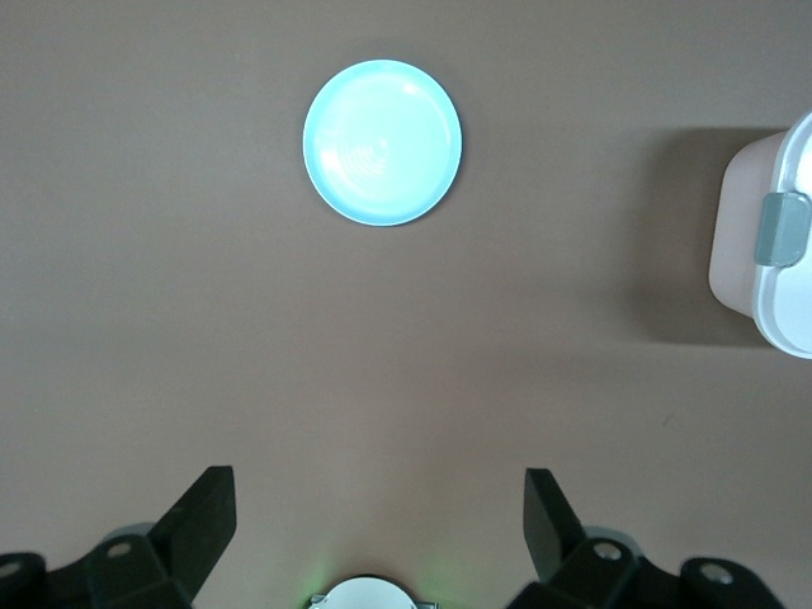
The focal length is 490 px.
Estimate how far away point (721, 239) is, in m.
0.56
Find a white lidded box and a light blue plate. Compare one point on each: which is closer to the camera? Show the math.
White lidded box: pixel (774, 240), depth ≈ 43.4 cm
Light blue plate: pixel (382, 144), depth ≈ 58.3 cm
Compare the depths: 43.4 < 58.3
Closer: white lidded box
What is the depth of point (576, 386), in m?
0.64
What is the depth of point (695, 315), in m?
0.61
